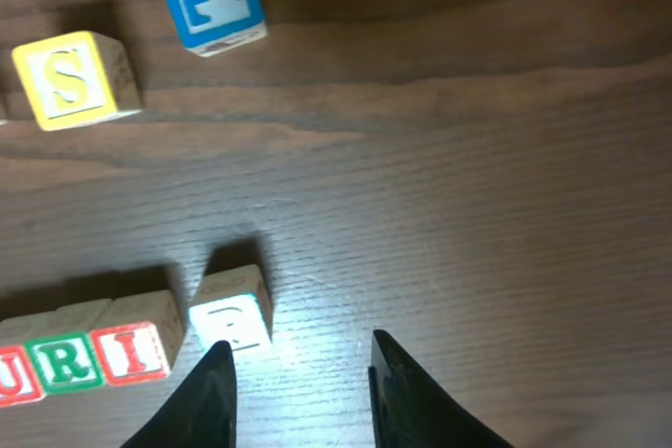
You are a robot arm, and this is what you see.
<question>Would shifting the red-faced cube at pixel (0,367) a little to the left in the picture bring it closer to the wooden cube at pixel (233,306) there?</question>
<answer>no</answer>
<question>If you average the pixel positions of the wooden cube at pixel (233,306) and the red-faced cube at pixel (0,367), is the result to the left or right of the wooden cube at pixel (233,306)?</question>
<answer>left</answer>
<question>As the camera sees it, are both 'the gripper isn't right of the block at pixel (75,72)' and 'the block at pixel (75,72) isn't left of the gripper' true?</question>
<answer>no</answer>
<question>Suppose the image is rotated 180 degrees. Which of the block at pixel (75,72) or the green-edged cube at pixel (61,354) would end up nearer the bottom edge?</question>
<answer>the block</answer>
